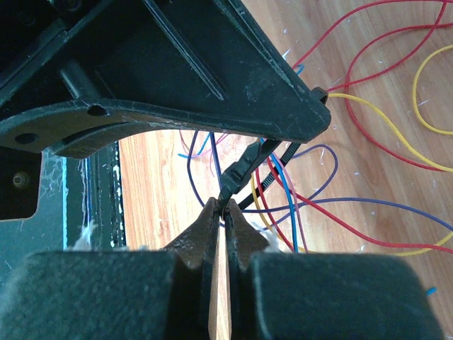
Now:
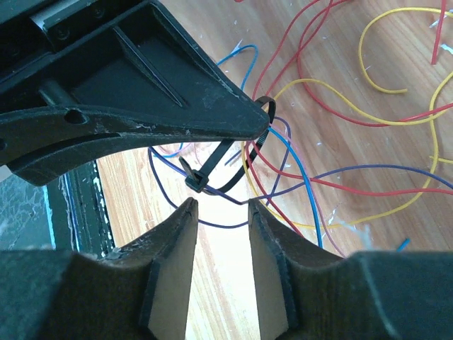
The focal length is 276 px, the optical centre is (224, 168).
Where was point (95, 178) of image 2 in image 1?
[116, 166]
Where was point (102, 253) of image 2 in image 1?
[112, 243]
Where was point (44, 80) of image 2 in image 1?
moved
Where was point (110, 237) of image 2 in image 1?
[121, 228]
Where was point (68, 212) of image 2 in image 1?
[83, 195]
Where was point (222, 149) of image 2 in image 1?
moved
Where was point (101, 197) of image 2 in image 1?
[118, 186]
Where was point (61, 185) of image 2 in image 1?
[81, 166]
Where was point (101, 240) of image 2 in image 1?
[112, 229]
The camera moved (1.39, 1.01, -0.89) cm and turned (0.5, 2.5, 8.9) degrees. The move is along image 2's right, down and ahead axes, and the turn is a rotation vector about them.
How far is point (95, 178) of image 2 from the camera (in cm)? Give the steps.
In image 1: (116, 166)
Lens distortion: small
Corrected for the turn = (116, 166) rotated by (-0.5, -2.5, -8.9) degrees = (103, 186)
Parallax in x = 103 - 95 = 8 px, too small to triangulate
Depth by eye ≈ 35.8 cm
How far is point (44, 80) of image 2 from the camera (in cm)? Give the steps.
In image 1: it moved, so can't triangulate
Depth by eye ≈ 11.0 cm
